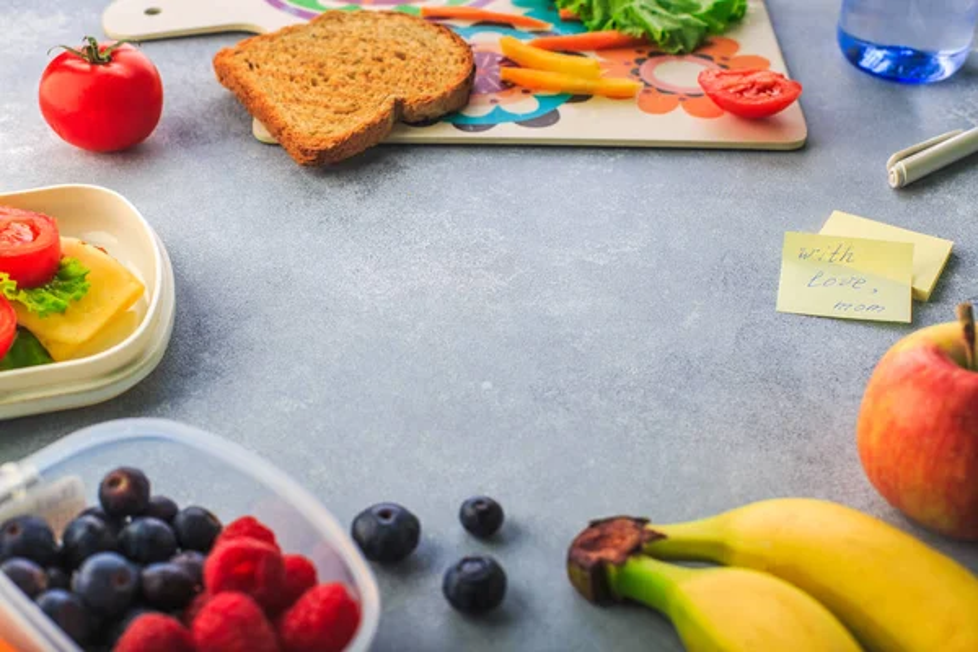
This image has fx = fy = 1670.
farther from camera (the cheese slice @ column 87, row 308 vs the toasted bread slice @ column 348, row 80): The toasted bread slice.
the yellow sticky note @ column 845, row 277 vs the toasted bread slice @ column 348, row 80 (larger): The toasted bread slice.
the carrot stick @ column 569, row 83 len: 63mm.
